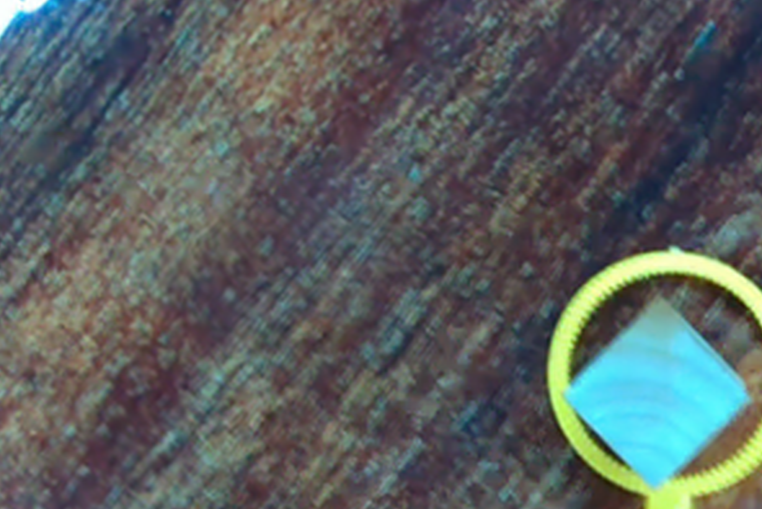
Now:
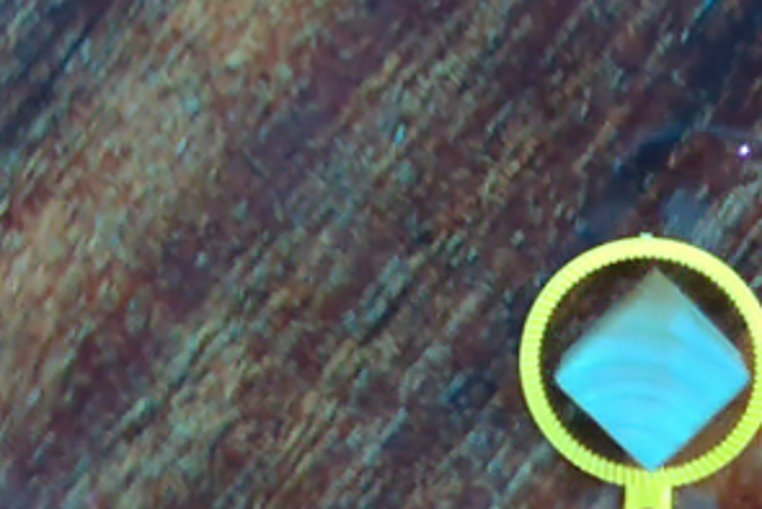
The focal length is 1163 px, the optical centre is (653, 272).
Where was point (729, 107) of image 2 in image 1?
[722, 140]
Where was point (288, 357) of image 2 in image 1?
[309, 389]
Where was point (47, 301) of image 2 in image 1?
[85, 337]
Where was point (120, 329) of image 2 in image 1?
[152, 363]
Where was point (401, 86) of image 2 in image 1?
[415, 127]
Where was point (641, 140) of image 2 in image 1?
[640, 174]
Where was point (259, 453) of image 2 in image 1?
[281, 483]
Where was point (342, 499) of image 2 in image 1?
out of view
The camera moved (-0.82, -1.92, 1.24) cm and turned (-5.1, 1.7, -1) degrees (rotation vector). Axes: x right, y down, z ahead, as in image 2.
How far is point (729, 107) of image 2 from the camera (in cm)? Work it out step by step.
Match in image 1: (722, 140)
Lens distortion: small
Corrected for the turn = (722, 140) rotated by (5.1, -1.7, 1) degrees = (691, 35)
Shift in y = 35 - 107 = -72 px
Pixels from centre = 35 - 272 = -237 px
Depth = (focal length * move down - pixels from centre * move ahead) / shift = (1163 * (-1.92) - (-237) * 1.24) / (-72) = (-2232.96 - (-293.88)) / (-72) = -1939.08 / (-72) = 26.9 cm
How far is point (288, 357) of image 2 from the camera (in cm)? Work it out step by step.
Match in image 1: (309, 389)
Lens distortion: small
Corrected for the turn = (309, 389) rotated by (5.1, -1.7, 1) degrees = (272, 279)
Shift in y = 279 - 357 = -78 px
Pixels from centre = 279 - 272 = 7 px
Depth = (focal length * move down - pixels from centre * move ahead) / shift = (1163 * (-1.92) - 7 * 1.24) / (-78) = (-2232.96 - 8.68) / (-78) = -2241.64 / (-78) = 28.7 cm
